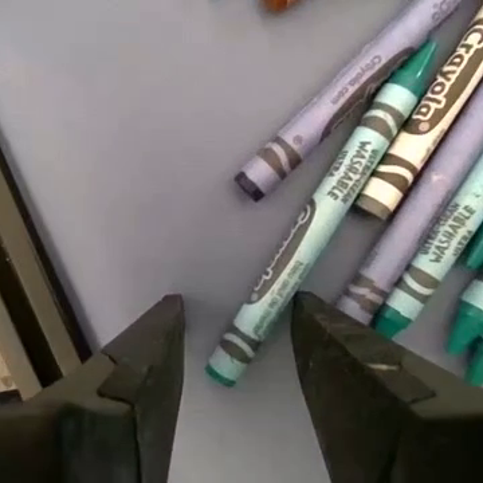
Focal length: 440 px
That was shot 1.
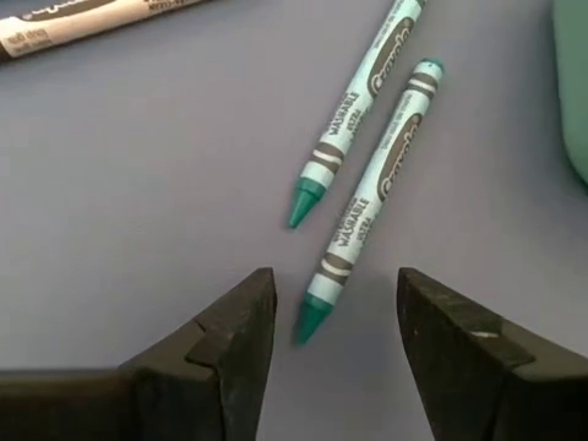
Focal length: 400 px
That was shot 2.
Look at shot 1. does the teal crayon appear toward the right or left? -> right
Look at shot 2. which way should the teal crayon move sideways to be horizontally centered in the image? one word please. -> left
